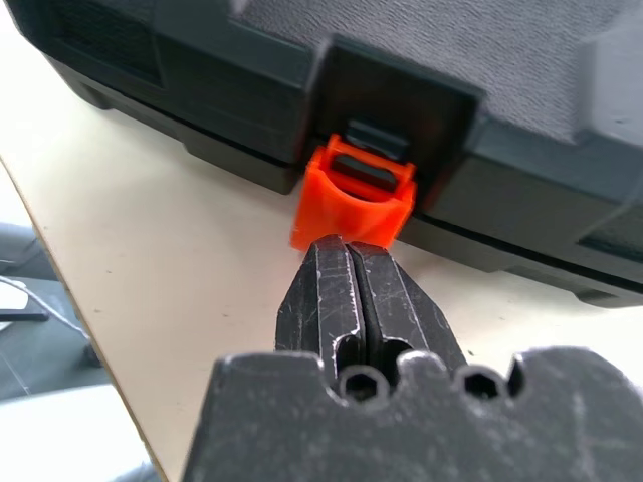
is there an orange latch here
Reply YES or NO.
Answer: YES
what depth is the surface at (310, 86) at
Give it in inches. No need to be exact.
Answer: Approximately 3 inches
More than 20 inches between the camera and the surface at (131, 460)? Reply YES or NO.
Answer: NO
